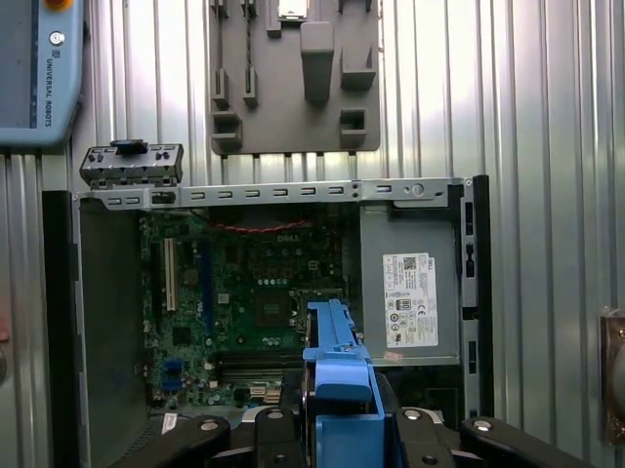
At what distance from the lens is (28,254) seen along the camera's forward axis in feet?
1.602

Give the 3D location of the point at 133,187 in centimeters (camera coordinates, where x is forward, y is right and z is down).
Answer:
(35.5, -16.6, -4.8)

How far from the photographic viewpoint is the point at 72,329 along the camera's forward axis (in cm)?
31.3

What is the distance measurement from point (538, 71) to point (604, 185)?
164 mm

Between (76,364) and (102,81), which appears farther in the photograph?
(102,81)

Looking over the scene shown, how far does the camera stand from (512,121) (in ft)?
1.560

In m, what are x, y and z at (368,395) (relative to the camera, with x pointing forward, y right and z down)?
(0.122, 0.018, 0.050)

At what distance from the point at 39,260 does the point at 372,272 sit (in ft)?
1.419

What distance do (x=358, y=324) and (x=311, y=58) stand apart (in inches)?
9.62

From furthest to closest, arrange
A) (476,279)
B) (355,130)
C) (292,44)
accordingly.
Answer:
(292,44)
(355,130)
(476,279)

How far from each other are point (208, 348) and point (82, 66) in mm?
369

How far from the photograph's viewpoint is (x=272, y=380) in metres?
0.460

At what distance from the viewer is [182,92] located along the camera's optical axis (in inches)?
18.97

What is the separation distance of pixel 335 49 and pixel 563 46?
0.284 metres

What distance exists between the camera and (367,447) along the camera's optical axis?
0.118m

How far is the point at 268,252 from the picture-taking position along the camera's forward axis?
455 millimetres

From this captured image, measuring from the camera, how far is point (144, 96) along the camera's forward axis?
48.3 centimetres

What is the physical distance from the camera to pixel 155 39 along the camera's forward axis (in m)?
0.482

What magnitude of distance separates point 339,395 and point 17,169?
548mm

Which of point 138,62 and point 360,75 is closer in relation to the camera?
point 360,75

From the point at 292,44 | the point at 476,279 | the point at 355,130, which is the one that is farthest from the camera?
the point at 292,44

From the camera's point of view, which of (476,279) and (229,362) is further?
(229,362)

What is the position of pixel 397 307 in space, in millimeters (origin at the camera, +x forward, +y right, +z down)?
(319, 71, 57)
